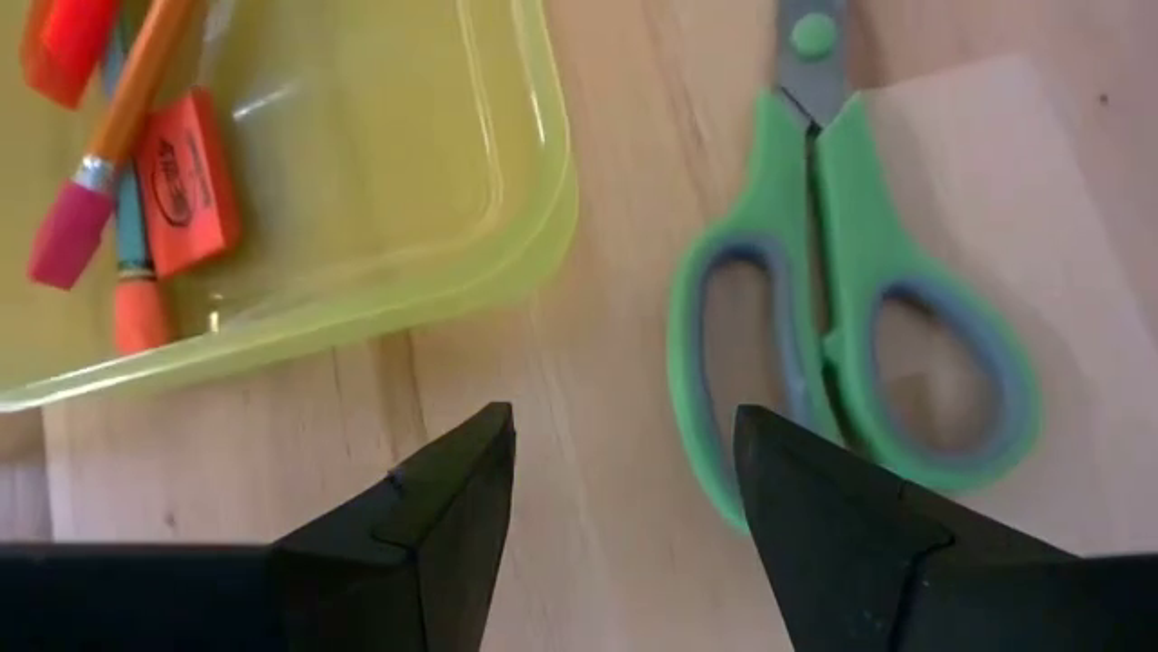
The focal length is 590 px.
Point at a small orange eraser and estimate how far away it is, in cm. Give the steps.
Location: (183, 169)
Endpoints: (141, 191), (226, 172)
Size in pixels = √((226 - 141)² + (191 - 172)²) = 87 px
Real size ≈ 2.2 cm
Depth = focal length × real size / size in pixels = 590 × 2.2 / 87 = 14.9 cm
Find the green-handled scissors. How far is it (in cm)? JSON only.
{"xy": [809, 115], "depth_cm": 14.0}
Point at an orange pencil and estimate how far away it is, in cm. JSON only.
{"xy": [66, 245], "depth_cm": 13.9}
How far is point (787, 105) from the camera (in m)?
0.141
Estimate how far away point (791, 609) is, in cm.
8.5
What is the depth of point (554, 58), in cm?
15.0
